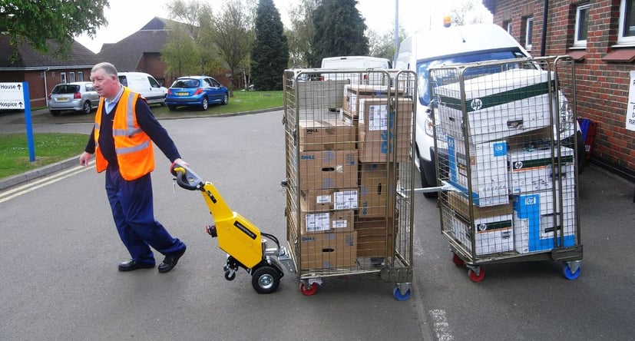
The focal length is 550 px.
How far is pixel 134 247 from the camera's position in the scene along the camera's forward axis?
5.45 meters

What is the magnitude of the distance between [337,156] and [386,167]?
1.42 feet

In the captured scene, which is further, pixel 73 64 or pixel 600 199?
pixel 73 64

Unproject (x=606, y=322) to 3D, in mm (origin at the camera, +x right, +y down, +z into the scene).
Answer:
(2176, 1149, 4172)

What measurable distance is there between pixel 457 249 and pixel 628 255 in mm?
1813

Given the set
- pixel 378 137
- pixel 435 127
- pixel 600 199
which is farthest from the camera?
pixel 600 199

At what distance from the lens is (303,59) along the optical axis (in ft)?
199

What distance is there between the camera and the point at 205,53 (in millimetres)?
38281

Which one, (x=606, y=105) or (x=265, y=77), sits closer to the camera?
(x=606, y=105)

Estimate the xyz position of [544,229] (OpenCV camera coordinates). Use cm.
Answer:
(202, 52, 493)

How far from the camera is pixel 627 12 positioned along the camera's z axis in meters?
8.68

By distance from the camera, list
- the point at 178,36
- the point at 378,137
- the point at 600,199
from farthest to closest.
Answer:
the point at 178,36, the point at 600,199, the point at 378,137

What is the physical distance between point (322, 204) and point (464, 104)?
1.45 meters

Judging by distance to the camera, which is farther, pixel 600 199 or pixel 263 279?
pixel 600 199

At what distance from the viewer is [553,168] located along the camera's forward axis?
4.79 m

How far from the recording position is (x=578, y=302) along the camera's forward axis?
4531 millimetres

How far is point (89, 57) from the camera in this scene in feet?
140

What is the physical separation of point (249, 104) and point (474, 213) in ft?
84.4

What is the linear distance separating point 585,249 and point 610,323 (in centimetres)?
168

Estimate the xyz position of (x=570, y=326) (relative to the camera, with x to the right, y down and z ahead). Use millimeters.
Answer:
(1899, 1166, 4148)

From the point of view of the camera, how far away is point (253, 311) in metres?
4.57

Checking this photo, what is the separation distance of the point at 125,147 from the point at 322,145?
1906 millimetres

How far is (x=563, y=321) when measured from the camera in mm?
4227
